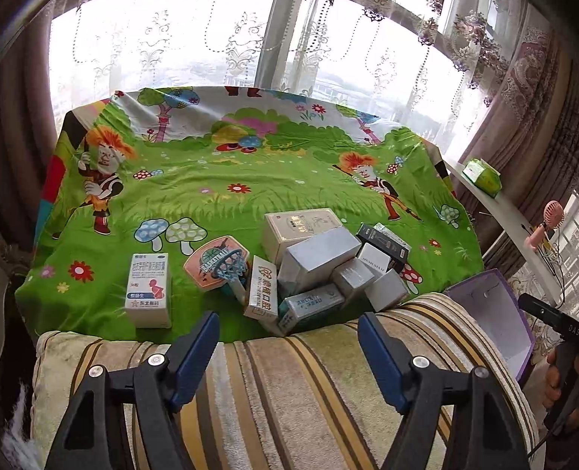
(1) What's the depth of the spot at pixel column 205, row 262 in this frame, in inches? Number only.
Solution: 8.9
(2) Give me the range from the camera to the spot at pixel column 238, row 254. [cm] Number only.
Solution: 21.8
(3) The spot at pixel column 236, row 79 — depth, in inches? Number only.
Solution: 22.1
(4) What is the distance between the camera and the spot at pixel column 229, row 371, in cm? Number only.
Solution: 13.3
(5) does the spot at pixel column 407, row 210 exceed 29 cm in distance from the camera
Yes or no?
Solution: Yes.
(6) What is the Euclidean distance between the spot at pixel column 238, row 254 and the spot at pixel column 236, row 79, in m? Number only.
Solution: 0.602
